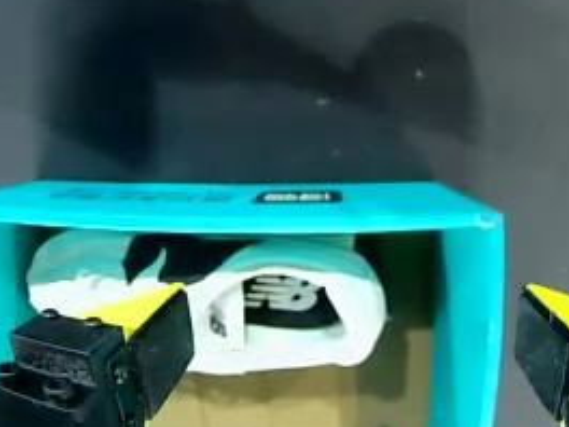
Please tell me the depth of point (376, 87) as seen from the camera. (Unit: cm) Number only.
34.6
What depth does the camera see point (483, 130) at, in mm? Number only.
343
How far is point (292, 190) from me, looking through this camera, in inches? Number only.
13.0
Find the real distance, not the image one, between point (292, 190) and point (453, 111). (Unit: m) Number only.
0.146
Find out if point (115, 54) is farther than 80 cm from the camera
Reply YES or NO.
NO
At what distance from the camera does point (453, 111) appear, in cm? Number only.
34.3
